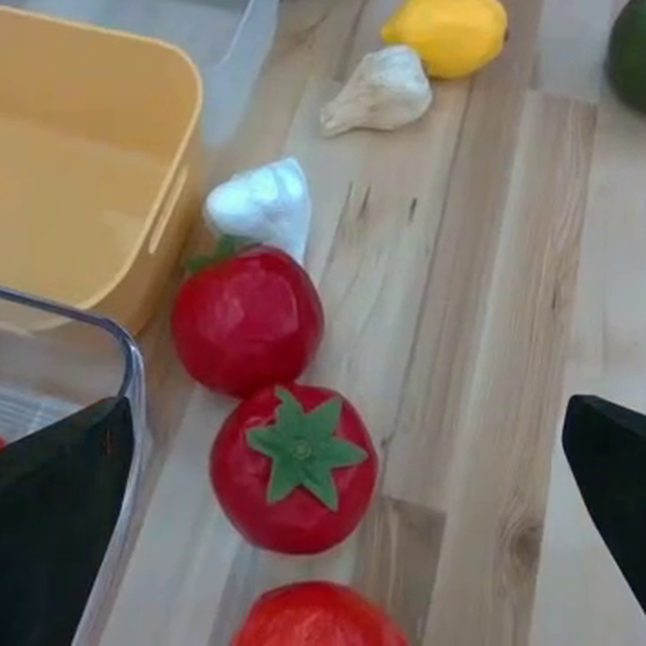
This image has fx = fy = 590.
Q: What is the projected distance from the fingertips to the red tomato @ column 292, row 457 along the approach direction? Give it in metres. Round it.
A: 0.09 m.
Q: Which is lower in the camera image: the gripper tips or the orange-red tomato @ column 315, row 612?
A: The orange-red tomato @ column 315, row 612.
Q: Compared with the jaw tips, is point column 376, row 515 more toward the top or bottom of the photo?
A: Bottom.
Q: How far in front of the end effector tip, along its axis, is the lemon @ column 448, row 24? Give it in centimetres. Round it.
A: 27 cm.
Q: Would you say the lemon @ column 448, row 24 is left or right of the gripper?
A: Right.
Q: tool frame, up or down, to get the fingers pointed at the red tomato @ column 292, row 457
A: Down.
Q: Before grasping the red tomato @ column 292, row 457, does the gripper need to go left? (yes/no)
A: Yes.
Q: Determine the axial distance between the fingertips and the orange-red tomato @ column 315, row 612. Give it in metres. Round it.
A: 0.07 m.
